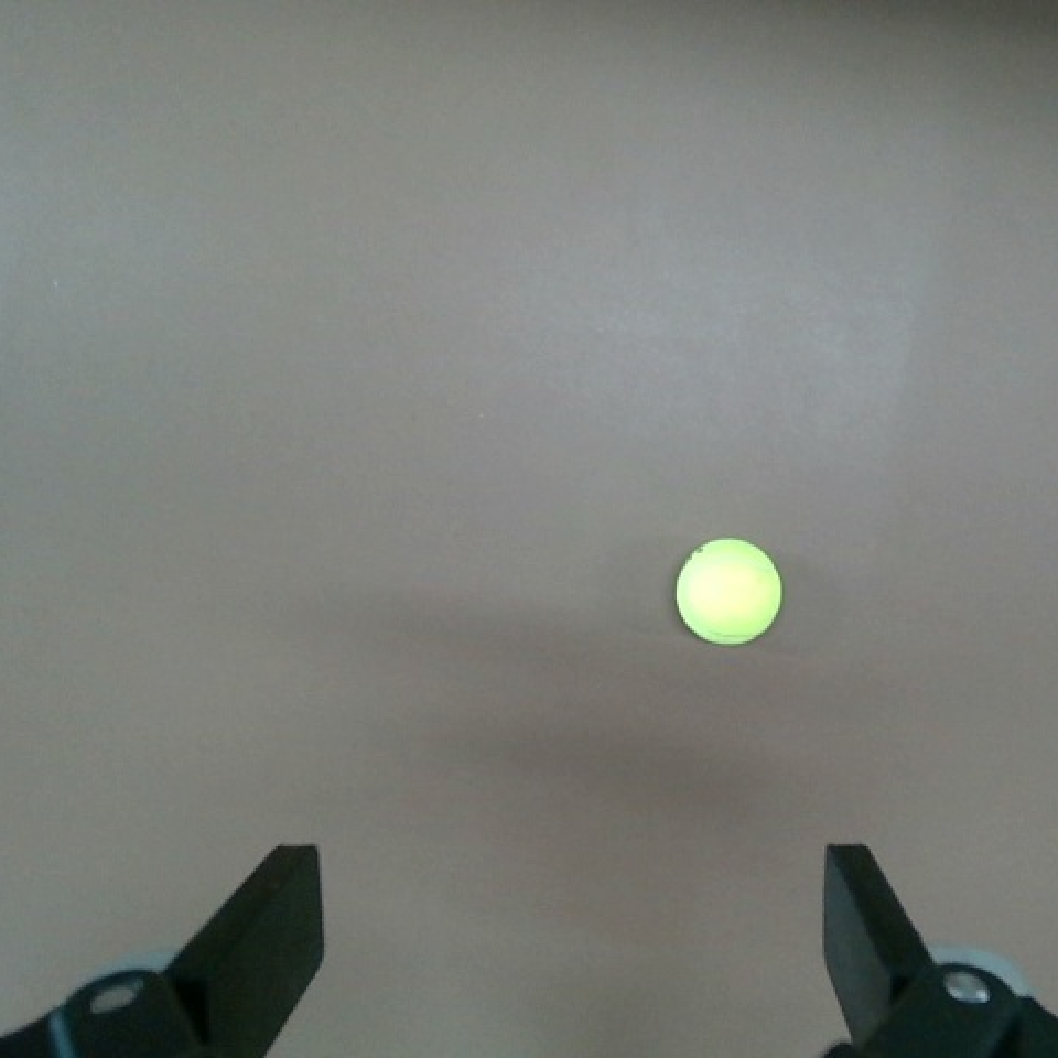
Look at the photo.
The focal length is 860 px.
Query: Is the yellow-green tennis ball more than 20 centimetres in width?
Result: no
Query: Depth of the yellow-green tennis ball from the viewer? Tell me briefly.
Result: In camera coordinates, the yellow-green tennis ball has a depth of 52.4 centimetres.
